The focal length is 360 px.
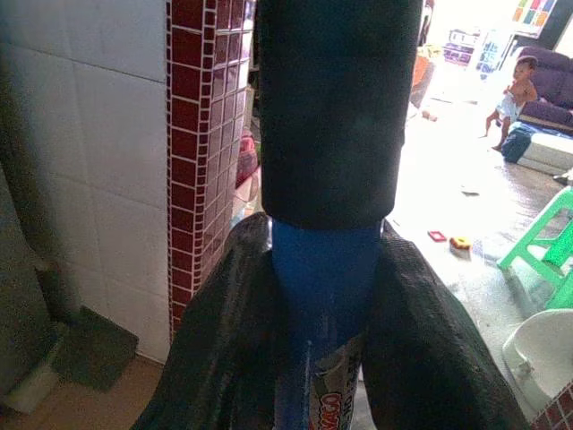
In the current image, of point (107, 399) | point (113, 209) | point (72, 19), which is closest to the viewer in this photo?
point (72, 19)

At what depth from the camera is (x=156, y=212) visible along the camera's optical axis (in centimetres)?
69.3

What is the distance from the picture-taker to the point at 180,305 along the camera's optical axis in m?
0.784

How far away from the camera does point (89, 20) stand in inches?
21.87

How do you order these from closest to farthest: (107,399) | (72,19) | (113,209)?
(72,19) → (113,209) → (107,399)

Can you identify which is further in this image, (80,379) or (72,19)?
(80,379)

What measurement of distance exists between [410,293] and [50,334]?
1.001 m

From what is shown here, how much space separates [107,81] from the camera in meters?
0.594

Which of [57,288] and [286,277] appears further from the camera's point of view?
[57,288]

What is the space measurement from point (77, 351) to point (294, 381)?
3.278 feet

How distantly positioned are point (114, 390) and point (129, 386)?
34mm

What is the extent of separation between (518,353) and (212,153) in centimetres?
102.7

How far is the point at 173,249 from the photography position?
27.95 inches

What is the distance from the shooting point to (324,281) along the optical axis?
6.6 centimetres

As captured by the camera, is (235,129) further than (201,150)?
Yes

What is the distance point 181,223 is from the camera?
0.672m

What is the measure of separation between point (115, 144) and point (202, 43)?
0.262 m

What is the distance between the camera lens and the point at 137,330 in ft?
2.934

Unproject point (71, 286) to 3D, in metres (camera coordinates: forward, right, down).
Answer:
(0.898, -0.536, 0.188)

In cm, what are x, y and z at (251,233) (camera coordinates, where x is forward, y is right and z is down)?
(7.5, -0.7, 0.5)

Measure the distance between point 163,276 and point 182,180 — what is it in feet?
0.836

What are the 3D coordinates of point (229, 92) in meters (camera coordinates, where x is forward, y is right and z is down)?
(0.616, -0.098, -0.200)

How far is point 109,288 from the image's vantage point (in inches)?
33.55
